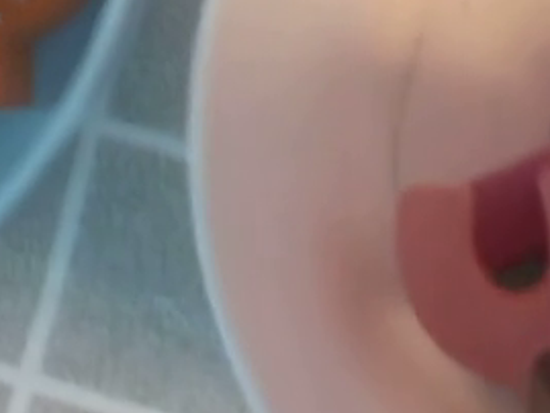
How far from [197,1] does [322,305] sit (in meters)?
0.053

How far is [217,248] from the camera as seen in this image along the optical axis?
13.3cm

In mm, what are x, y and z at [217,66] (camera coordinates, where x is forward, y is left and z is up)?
(134, 6, 15)

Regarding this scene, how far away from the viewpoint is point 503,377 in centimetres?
15.0

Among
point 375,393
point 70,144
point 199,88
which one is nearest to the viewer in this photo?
point 199,88

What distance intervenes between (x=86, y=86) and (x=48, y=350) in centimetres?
6.3

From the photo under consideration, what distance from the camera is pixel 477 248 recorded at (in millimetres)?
154

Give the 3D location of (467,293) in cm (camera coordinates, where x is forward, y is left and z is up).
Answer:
(15.1, -2.3, -1.1)

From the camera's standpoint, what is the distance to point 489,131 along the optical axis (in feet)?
0.550

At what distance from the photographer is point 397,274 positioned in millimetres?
166

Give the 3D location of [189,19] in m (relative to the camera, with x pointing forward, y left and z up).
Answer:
(0.179, 0.012, 0.027)

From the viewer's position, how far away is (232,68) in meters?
0.137

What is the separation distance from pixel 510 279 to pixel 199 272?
0.048m

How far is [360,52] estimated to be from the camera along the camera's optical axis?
0.160 meters

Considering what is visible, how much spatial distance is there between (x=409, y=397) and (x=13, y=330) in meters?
0.064

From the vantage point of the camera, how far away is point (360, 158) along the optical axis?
163 mm

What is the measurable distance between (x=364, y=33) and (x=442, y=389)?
4.8 cm

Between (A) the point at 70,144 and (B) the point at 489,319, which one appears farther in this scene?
(A) the point at 70,144

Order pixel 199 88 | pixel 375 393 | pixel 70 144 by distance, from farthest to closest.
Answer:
pixel 70 144 > pixel 375 393 > pixel 199 88

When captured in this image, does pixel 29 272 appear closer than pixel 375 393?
No

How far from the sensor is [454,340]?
0.151 meters

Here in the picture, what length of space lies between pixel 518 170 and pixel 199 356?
5.7 centimetres

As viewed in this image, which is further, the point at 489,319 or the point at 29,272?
the point at 29,272
